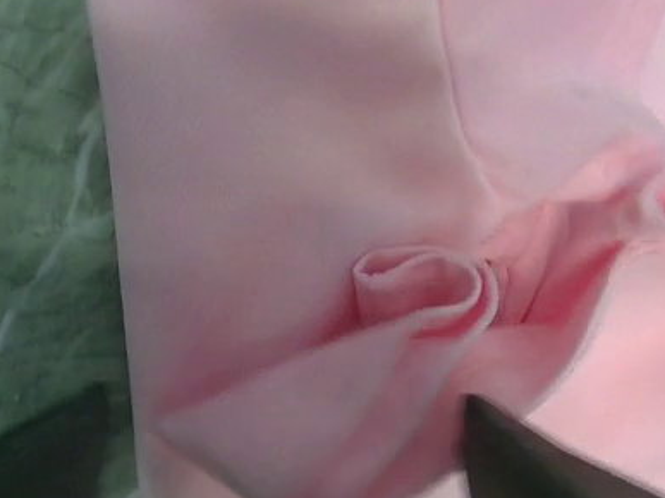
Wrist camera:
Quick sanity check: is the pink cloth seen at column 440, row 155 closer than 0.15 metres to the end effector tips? Yes.
